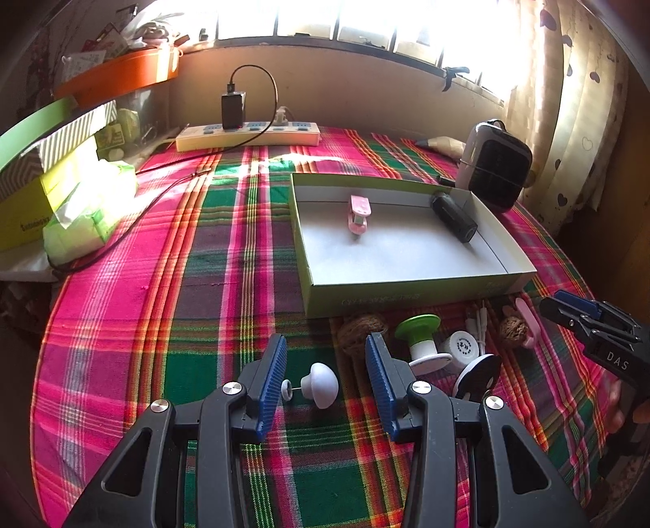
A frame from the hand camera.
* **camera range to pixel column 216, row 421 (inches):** 2.4
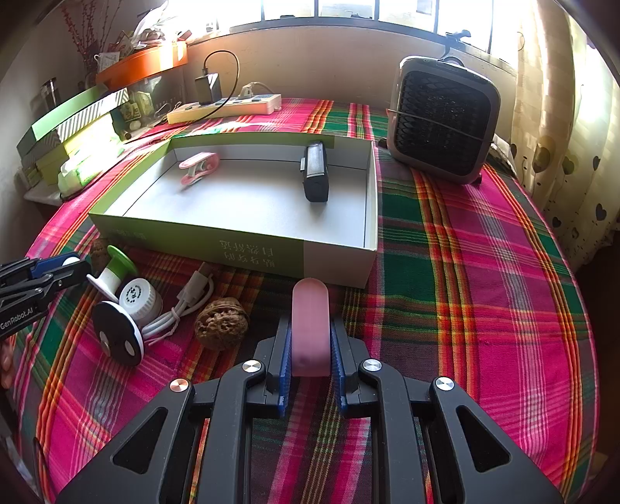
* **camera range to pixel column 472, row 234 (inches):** 7.0
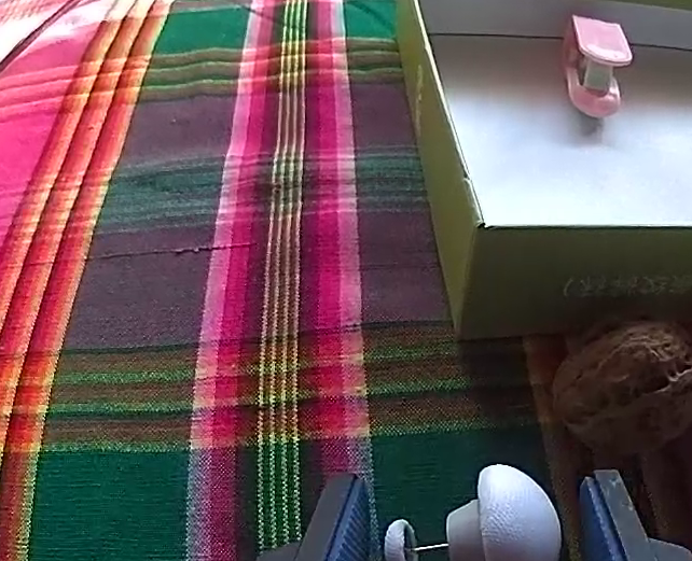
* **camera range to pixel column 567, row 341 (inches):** 5.8
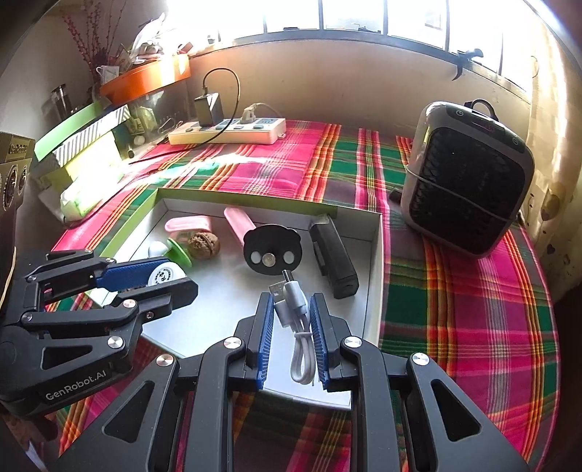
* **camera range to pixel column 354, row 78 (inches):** 14.8
